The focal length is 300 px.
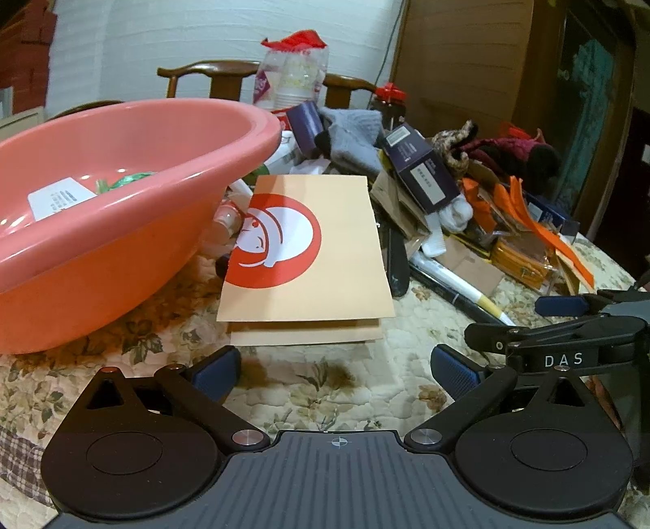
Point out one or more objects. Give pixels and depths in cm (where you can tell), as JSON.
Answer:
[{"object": "white card", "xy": [61, 197]}, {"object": "red round logo", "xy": [305, 260], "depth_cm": 16.1}, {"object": "white stick", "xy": [459, 285], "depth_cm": 24.7}, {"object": "pink basin", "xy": [134, 191], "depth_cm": 7.8}]

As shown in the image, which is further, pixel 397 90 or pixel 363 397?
pixel 397 90

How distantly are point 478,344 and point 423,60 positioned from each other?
1345 millimetres

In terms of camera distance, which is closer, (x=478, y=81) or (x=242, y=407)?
(x=242, y=407)

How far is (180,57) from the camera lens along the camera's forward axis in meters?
0.924

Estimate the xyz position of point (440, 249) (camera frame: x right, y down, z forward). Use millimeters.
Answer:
(92, -23, 259)

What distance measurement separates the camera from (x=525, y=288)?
0.277 m

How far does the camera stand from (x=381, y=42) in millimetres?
1160

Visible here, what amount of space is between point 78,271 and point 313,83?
47.3 centimetres

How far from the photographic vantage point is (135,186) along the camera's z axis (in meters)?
0.080

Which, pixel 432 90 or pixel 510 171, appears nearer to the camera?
pixel 510 171

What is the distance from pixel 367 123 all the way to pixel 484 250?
19.1cm

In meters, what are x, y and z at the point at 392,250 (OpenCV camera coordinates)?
(0.046, -0.021, 0.248)

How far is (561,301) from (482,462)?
9.05 inches

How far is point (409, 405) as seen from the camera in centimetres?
15.0

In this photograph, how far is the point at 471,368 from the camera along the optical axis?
103 millimetres

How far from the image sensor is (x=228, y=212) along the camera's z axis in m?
0.251

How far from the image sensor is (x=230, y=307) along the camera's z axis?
14.1 cm
